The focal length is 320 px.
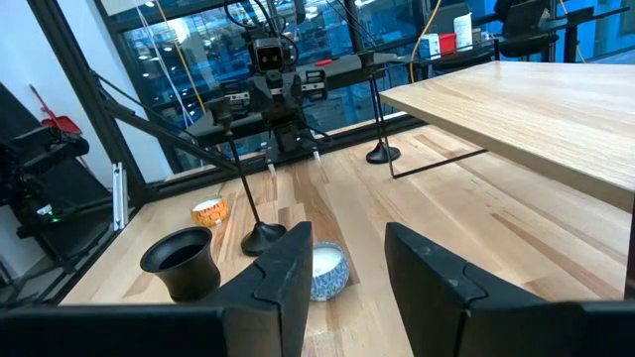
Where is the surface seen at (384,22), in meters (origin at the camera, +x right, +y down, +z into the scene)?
(0.717, -1.876, 3.812)

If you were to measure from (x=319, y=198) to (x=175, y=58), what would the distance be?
3259 millimetres

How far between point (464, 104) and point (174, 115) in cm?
353.3

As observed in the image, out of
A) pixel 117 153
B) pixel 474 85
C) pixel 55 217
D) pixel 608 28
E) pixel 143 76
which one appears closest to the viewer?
pixel 474 85

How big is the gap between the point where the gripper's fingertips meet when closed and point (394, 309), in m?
0.230

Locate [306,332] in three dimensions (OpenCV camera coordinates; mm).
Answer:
(-17, 146, 306)

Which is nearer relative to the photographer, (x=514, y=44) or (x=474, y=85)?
(x=474, y=85)

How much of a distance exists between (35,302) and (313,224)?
407 mm

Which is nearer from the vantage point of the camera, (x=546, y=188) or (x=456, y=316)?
(x=456, y=316)

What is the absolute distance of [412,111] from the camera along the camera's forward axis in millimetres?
387

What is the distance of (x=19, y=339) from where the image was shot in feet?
0.115

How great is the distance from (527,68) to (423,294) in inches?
17.39

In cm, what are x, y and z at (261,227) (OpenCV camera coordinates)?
(-8.9, 6.8, 45.9)

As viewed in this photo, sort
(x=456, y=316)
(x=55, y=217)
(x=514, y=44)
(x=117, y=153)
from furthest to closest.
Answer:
(x=514, y=44)
(x=55, y=217)
(x=117, y=153)
(x=456, y=316)

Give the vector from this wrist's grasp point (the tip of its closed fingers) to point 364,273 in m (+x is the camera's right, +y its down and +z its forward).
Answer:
(0.035, 0.086, 0.252)

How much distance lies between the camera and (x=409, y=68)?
244.3cm

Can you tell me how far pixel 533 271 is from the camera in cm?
30.7

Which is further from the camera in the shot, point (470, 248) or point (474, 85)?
point (474, 85)

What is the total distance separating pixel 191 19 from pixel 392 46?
2265mm

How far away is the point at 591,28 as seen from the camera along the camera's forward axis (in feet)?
12.163

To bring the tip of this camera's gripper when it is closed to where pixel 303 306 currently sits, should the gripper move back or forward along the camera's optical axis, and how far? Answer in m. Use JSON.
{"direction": "back", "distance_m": 0.025}

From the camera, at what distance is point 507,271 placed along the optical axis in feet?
1.031

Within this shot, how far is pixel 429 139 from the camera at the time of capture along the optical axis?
27.32 inches

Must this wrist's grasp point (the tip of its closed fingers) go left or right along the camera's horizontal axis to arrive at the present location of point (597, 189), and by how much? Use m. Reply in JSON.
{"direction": "right", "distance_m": 0.127}

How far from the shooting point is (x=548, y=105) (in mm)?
272

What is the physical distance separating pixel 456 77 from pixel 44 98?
122.78 inches

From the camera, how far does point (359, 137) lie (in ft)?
2.571
